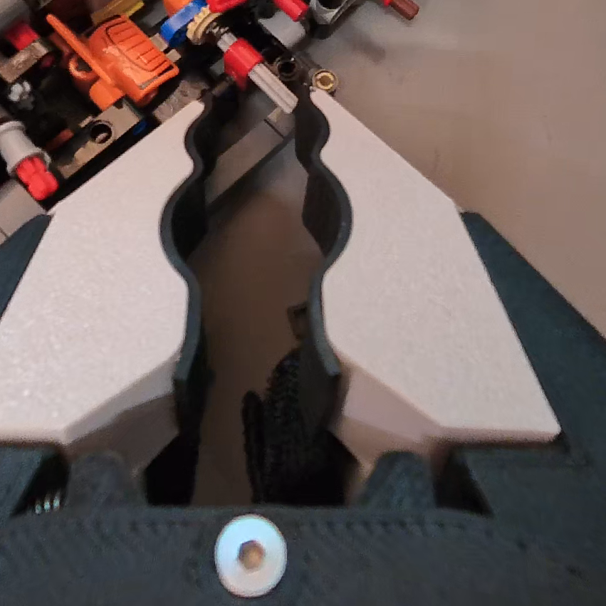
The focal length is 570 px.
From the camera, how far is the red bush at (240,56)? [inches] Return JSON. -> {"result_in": 5.0}
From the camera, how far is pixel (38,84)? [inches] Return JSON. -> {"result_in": 4.5}
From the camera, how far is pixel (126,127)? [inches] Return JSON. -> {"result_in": 4.7}
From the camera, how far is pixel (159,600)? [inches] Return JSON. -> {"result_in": 2.1}
